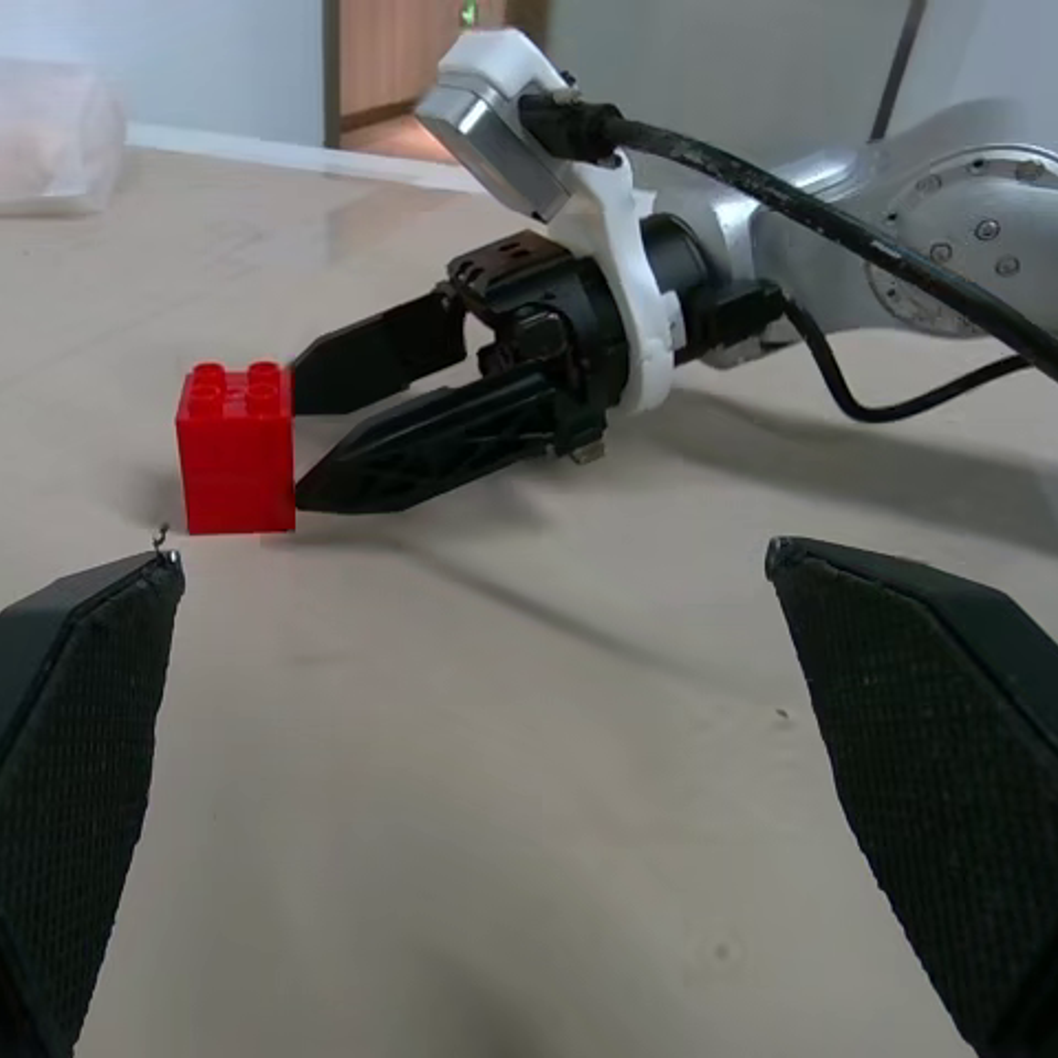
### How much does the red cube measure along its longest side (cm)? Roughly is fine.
5

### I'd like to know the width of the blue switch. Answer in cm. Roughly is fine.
Blue switch not visible

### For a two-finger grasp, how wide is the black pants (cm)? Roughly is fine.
No black pants in this image

